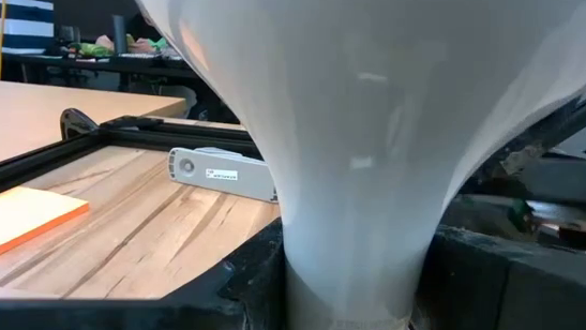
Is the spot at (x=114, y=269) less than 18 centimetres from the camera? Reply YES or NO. NO
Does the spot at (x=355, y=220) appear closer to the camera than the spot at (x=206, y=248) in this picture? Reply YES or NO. YES
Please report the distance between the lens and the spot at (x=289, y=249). approx. 7.6 centimetres
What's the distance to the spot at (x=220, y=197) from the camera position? approx. 34.1 centimetres
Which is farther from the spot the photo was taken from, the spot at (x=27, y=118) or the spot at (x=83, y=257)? the spot at (x=27, y=118)
